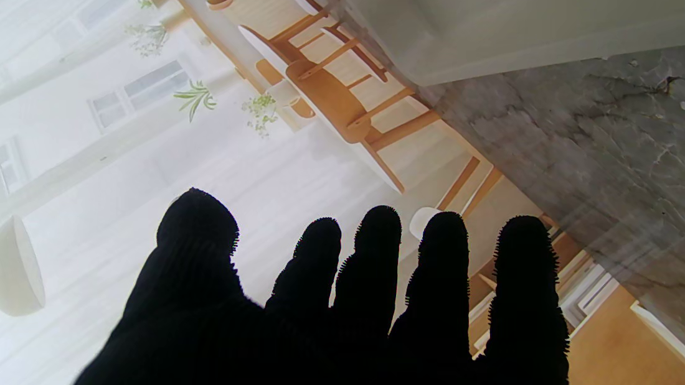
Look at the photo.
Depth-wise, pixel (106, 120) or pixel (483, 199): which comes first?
Pixel (483, 199).
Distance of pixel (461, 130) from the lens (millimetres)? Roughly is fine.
448 mm.
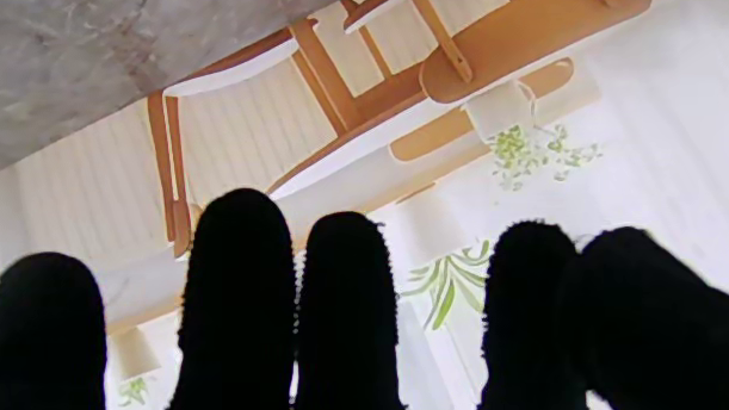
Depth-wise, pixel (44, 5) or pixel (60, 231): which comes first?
Pixel (44, 5).
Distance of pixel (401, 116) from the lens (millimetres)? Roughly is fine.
525 mm.
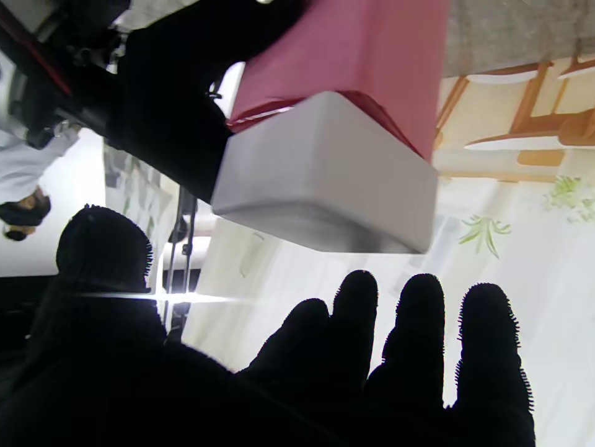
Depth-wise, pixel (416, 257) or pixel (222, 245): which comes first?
Pixel (416, 257).
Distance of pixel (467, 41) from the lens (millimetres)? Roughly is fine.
451 mm.
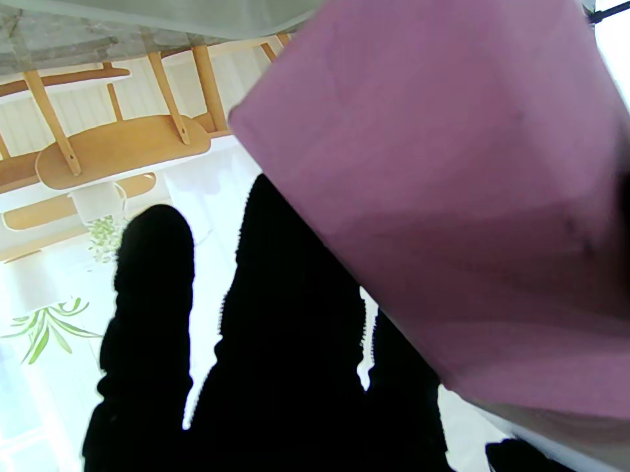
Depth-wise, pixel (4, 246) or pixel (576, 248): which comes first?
Pixel (576, 248).
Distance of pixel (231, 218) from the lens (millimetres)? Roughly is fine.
425 mm.
